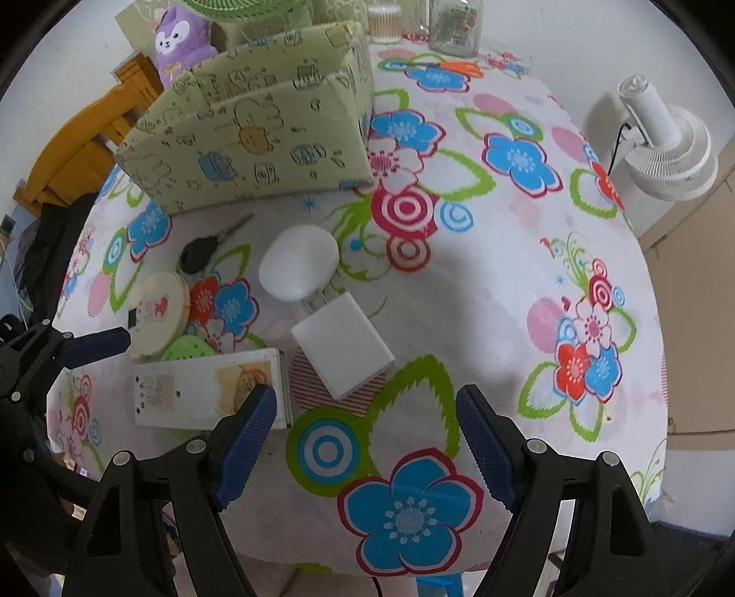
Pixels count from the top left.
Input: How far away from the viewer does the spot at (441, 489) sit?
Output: About 5.5in
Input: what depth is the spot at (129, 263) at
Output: About 8.4in
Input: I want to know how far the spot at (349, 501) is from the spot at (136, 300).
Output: About 9.2in
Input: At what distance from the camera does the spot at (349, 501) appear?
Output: About 5.6in
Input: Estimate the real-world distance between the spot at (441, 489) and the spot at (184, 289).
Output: About 9.0in
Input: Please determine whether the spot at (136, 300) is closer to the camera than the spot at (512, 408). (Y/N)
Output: N
